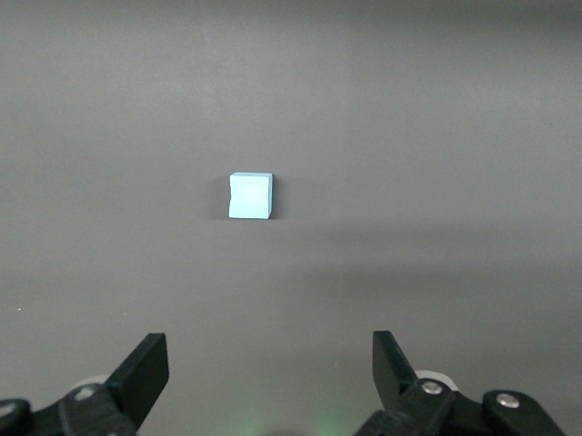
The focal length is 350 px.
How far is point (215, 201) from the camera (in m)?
0.57
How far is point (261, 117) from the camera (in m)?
0.54
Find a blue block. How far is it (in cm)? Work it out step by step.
Position in the image: (251, 188)
Edge pixels: (250, 218), (251, 173)
Size in the image = √((251 − 250)² + (218 − 173)²) = 45 px
Actual size ≈ 6.7 cm
Depth = focal length × actual size / size in the image = 350 × 6.7 / 45 = 52.1 cm
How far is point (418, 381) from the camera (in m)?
0.12
